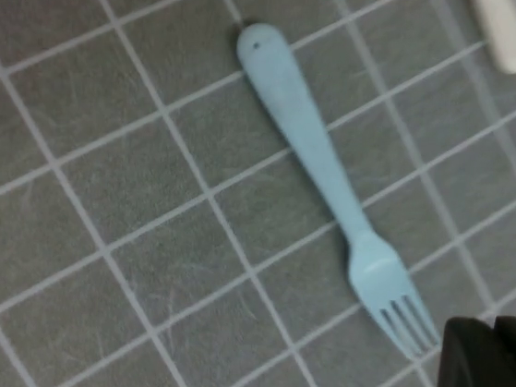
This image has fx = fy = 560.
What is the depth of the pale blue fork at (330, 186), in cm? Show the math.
Physical size ~ 18.2 cm
Opposite edges: (247, 27), (420, 357)
Size in the image = sqrt((420 - 247)**2 + (357 - 27)**2) = 373 px
Depth = focal length * physical size / size in the image = 560 * 18.2 / 373 = 27.3 cm
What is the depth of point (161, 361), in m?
0.247
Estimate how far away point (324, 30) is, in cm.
27.4
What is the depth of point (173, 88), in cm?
25.2
